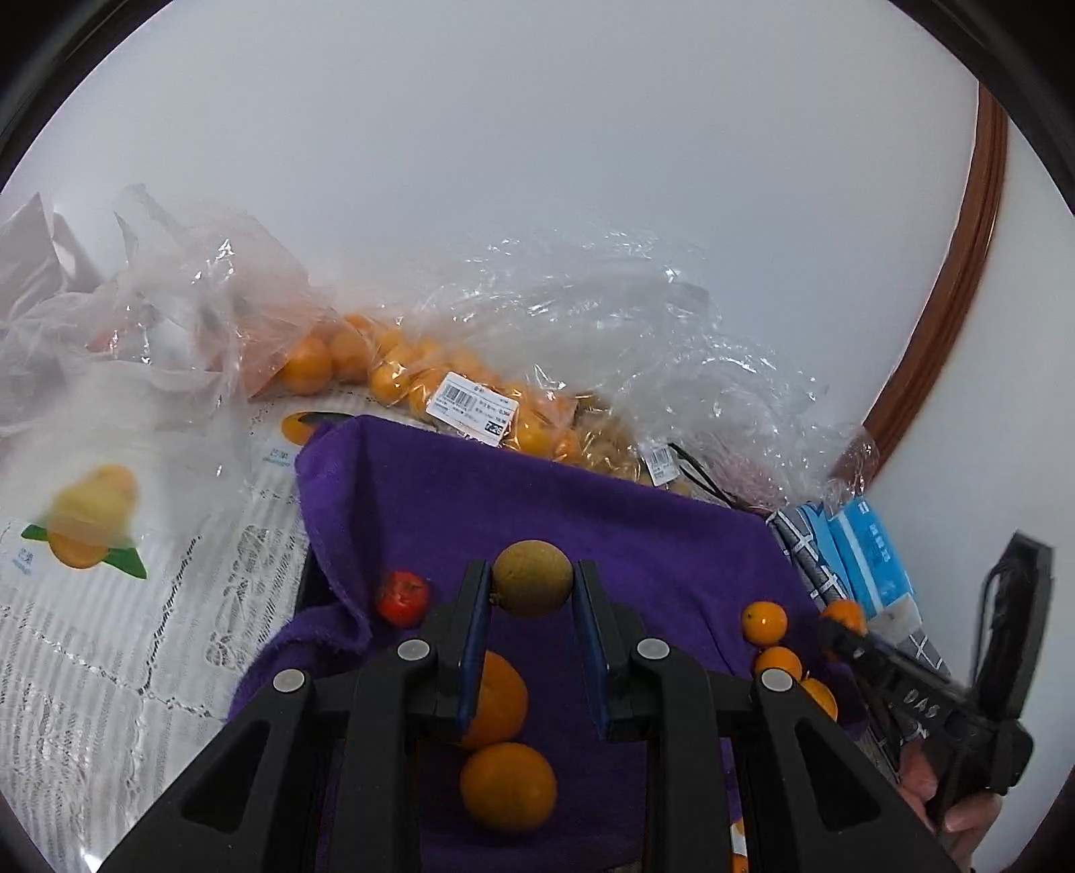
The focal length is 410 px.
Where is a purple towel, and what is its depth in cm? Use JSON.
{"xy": [390, 495], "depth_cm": 20.4}
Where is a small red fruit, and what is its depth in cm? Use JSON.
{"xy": [401, 602], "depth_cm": 15.3}
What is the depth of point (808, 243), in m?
0.342
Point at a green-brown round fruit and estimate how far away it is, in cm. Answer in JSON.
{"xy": [531, 571], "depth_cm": 10.9}
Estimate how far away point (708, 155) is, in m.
0.280
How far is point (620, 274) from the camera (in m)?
0.341
